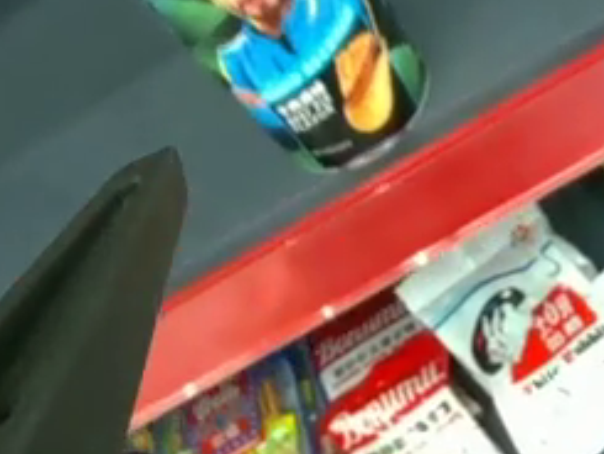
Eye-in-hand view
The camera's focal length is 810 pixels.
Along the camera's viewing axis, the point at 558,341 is 61.7 centimeters out.
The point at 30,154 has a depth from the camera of 43.5 centimeters.
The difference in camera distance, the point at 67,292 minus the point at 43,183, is -30.9 centimeters.
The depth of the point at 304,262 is 30.7 centimeters.
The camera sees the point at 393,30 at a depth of 28.3 centimeters.
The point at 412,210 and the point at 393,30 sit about 6.5 centimeters from each other.
